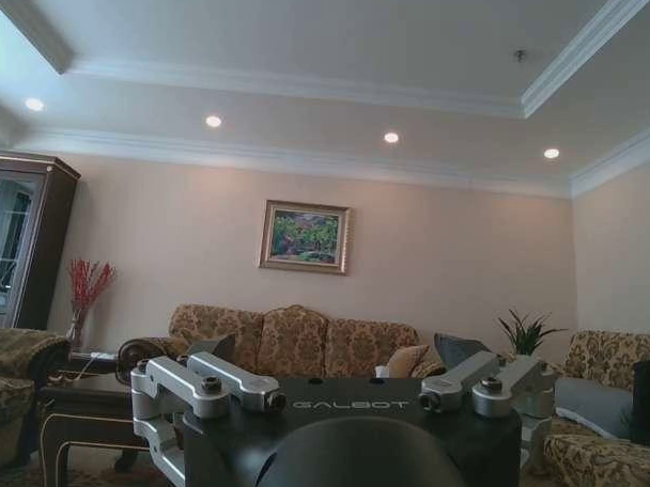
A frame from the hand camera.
1. Checking: how far is the spot at pixel <572, 474> from my camera right now? Use m.
Its depth is about 1.60 m.
2. Which of the spot at pixel <398, 38> or the spot at pixel <189, 257> is the shorter distance from the camera?
Pretty sure it's the spot at pixel <398, 38>.
3. From the viewpoint of this shot, is the spot at pixel <137, 258> under 5.3 m away? (Y/N)
Y.
4. distance the spot at pixel <398, 38> and the spot at pixel <292, 284>
Use m.
About 2.16 m.
5. Guess how far the spot at pixel <124, 65> is from the lens. Use m.
Somewhere near 3.04 m.
6. how far away is the spot at pixel <321, 213> from the camera in this shot
Use m.
Roughly 3.94 m.
7. The spot at pixel <292, 284> is how far from the camera? Use m.
It's 3.79 m away.
8. What is the Euclidean distance between the spot at pixel <189, 257> and the spot at pixel <572, 474>? Use m.
Close to 3.17 m.
